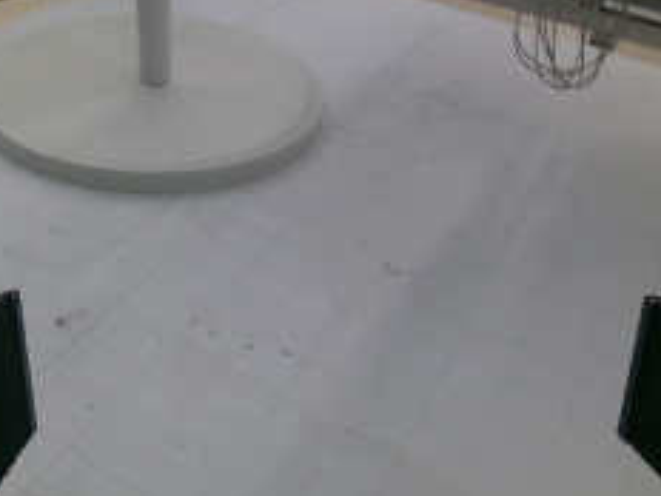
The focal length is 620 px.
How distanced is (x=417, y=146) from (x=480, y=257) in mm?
106

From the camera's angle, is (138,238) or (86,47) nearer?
(138,238)

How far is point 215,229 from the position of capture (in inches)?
11.64

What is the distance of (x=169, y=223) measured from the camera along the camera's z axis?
29.4 centimetres

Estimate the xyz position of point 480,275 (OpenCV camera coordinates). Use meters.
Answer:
(0.070, 0.013, 0.303)

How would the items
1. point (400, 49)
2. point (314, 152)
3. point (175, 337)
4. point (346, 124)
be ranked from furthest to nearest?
1. point (400, 49)
2. point (346, 124)
3. point (314, 152)
4. point (175, 337)

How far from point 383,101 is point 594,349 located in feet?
0.747

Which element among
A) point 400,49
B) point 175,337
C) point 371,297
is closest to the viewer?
point 175,337

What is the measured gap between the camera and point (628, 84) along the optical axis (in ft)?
1.724

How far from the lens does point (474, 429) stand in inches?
9.09

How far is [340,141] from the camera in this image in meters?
0.382

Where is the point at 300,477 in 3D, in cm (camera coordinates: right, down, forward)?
(-1.0, 7.7, 20.2)

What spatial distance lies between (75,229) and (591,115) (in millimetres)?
366

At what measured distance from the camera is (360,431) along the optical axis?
0.221 m

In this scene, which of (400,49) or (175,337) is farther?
(400,49)

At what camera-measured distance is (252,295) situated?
0.871 ft

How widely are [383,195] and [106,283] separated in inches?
6.20

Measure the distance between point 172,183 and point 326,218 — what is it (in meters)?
0.080

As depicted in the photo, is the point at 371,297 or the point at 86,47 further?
the point at 86,47

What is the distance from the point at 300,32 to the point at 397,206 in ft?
0.776

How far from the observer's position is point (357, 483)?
0.204 metres

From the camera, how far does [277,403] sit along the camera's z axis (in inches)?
8.80

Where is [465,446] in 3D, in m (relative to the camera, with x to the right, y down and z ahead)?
(0.048, 0.071, 0.224)
